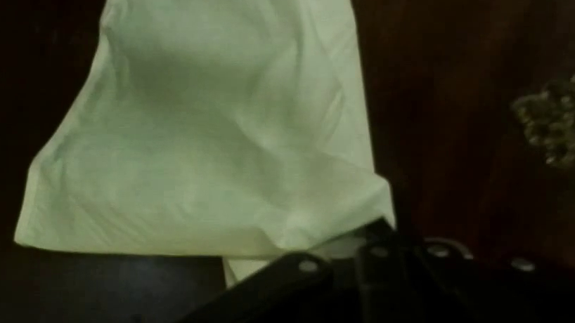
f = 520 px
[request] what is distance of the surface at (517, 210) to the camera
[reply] 16.6 cm
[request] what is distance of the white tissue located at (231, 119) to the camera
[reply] 17.0 cm
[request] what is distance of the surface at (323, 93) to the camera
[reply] 15.8 cm
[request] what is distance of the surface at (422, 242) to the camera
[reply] 13.4 cm
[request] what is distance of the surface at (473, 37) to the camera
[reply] 16.2 cm
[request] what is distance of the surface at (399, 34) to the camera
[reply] 16.9 cm
